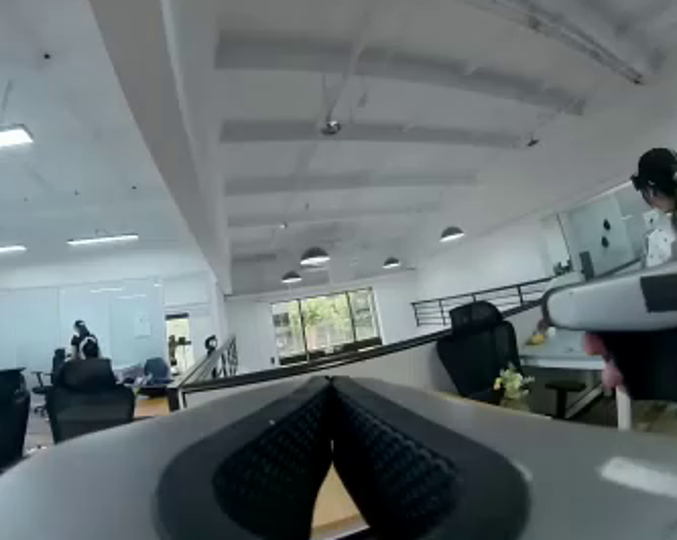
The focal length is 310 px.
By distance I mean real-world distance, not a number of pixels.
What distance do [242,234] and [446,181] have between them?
4680 mm

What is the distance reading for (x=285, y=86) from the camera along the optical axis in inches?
121.87

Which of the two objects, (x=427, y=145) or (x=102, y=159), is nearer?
(x=102, y=159)

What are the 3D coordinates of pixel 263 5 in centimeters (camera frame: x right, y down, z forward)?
(-62.3, -218.2, 193.7)

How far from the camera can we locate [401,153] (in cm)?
519.5

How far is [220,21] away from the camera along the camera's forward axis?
6.553 feet

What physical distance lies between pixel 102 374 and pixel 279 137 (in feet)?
11.596

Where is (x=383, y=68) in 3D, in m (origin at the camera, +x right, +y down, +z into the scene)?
(0.491, -2.149, 2.823)

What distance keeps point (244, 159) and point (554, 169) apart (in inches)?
224.67

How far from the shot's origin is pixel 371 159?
17.232ft

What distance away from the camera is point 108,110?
2.671 m

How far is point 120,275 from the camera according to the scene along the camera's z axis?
5.249m

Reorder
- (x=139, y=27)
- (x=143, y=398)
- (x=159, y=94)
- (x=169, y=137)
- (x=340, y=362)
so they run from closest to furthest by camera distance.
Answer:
(x=139, y=27) < (x=159, y=94) < (x=169, y=137) < (x=340, y=362) < (x=143, y=398)

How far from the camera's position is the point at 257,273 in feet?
23.123

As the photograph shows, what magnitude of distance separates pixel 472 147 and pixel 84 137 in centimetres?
630.3

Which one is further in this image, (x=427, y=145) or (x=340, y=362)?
(x=427, y=145)

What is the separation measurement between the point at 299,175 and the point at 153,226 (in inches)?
127.70

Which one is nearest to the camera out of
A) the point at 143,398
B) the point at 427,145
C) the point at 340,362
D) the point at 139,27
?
the point at 139,27

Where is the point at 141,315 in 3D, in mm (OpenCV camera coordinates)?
(-3715, 943, 5221)

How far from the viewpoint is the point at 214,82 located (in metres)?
2.776

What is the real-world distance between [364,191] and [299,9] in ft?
14.181

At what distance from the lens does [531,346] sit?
1.875 metres

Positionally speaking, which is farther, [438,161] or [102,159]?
[438,161]
